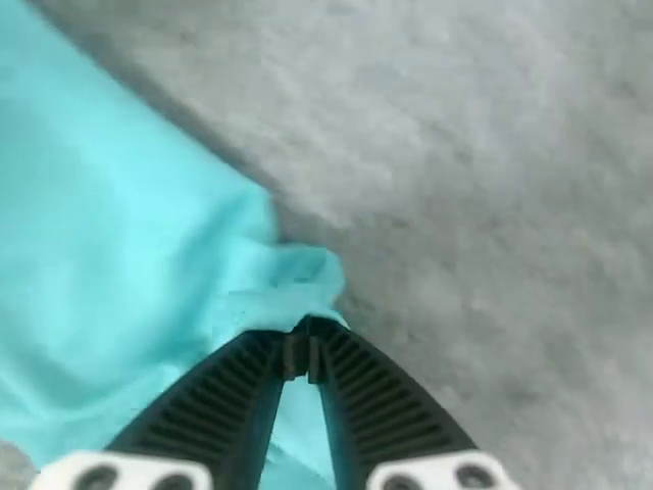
Which of the surface at (x=119, y=456) or the surface at (x=339, y=330) is the shorter distance from the camera?
A. the surface at (x=339, y=330) B. the surface at (x=119, y=456)
B.
What's the depth to the surface at (x=351, y=441)?
A. 166 mm B. 45 mm C. 86 mm
C.
Say the depth of the surface at (x=397, y=23).
A. 74 mm B. 140 mm
B.
How much more distant from the viewpoint is the surface at (x=465, y=96) than the surface at (x=401, y=425)?
A. 59 mm B. 162 mm C. 98 mm
A.
Distance, the surface at (x=351, y=441) to the surface at (x=397, y=23)?
A. 347 mm B. 202 mm C. 69 mm D. 118 mm
D.
